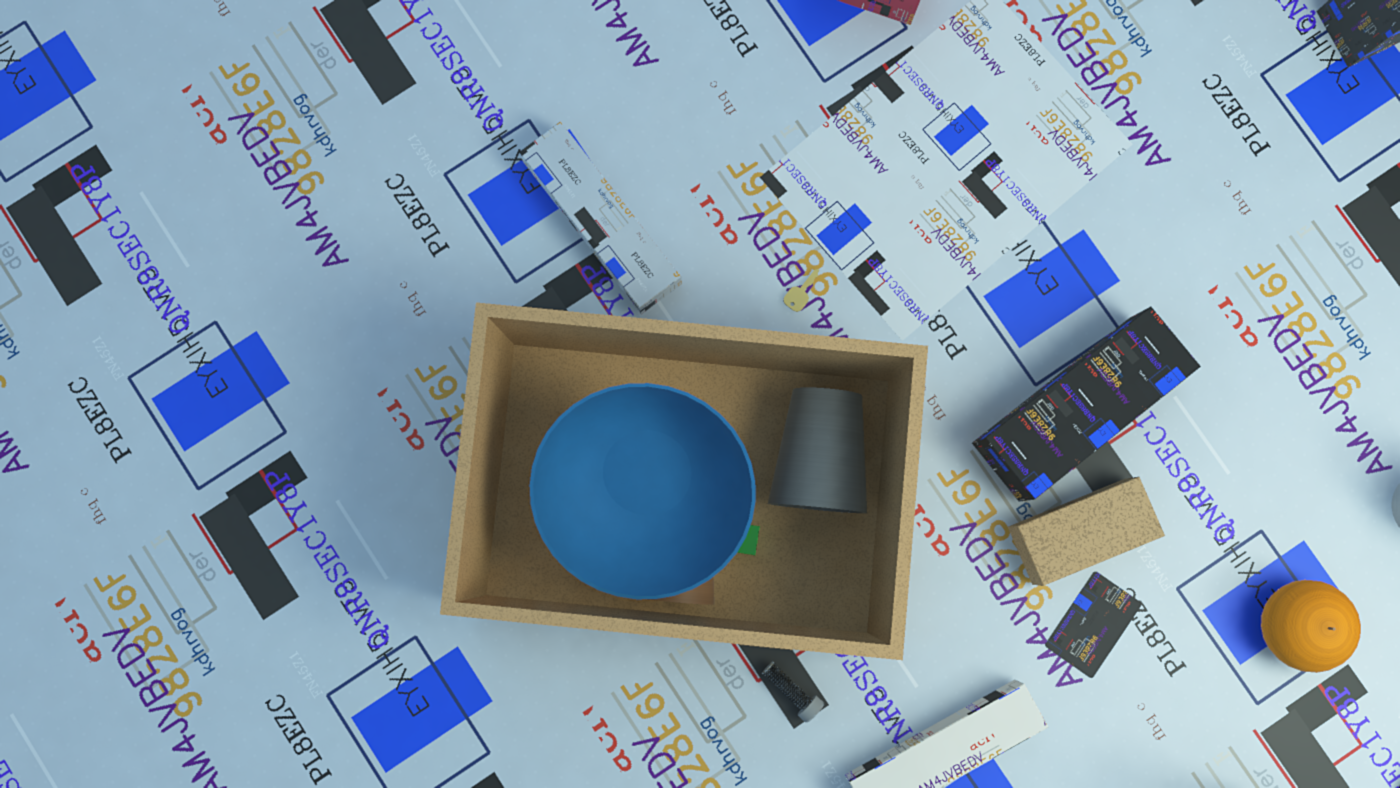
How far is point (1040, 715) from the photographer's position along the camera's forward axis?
127.2 cm

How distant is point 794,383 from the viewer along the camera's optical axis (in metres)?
1.343

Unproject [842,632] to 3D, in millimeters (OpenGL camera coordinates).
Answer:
(129, -216, -1279)

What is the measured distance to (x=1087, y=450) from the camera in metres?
1.271

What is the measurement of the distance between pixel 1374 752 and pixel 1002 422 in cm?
46.3

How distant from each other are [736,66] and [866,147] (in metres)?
0.150

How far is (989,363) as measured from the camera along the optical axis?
1348mm

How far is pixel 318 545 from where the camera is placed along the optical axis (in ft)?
4.368

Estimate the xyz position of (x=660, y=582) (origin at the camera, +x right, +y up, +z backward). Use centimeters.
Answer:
(-3.4, -16.4, -122.7)

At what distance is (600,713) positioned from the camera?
1314 mm

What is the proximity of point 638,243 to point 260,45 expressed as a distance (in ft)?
1.403

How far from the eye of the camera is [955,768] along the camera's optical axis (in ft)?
4.158

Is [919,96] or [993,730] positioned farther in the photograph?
[919,96]

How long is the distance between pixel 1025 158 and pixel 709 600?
1.723ft

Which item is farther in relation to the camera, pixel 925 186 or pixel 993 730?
pixel 925 186

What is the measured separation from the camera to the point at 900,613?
1.155 m
